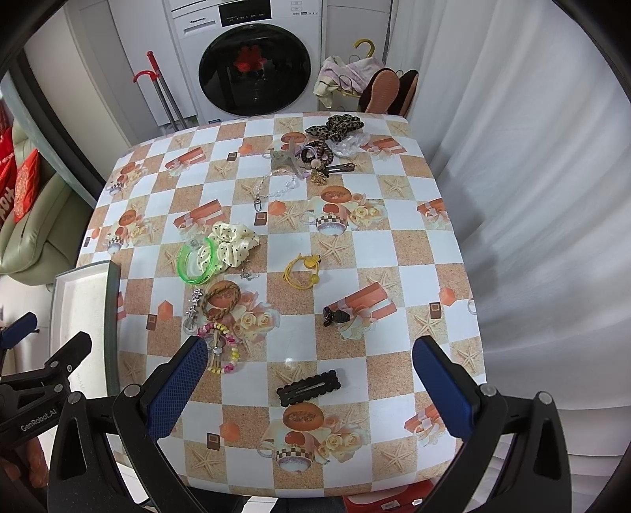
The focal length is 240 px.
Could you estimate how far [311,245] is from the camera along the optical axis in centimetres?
37.8

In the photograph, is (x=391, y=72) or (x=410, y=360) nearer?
(x=410, y=360)

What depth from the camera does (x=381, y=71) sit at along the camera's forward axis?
574 millimetres

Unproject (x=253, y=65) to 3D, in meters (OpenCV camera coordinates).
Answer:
(-0.240, -0.874, 0.748)

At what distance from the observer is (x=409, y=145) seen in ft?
1.547

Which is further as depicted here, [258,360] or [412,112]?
[412,112]

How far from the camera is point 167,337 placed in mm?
321

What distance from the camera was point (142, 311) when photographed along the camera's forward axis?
334mm

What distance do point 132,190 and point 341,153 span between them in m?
0.478

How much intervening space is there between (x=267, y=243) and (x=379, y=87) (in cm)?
69.2

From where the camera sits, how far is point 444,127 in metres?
0.590

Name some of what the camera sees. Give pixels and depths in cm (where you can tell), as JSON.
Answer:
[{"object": "clear bead chain", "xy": [274, 188]}, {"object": "colourful bead bracelet", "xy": [223, 349]}, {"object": "braided brown bracelet", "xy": [222, 302]}, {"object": "black snap clip", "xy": [308, 388], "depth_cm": 29.5}, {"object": "leopard bow", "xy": [335, 124], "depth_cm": 43.7}, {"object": "star clip", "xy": [194, 302], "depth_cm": 34.2}]

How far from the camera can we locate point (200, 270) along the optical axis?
362 millimetres

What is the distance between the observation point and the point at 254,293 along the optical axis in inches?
13.73

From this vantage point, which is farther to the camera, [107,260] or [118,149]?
[118,149]

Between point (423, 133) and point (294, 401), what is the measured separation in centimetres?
86.1

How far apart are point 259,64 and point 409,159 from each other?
82.7cm

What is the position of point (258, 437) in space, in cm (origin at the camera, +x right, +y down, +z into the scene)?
(-6.9, 23.0, 26.9)
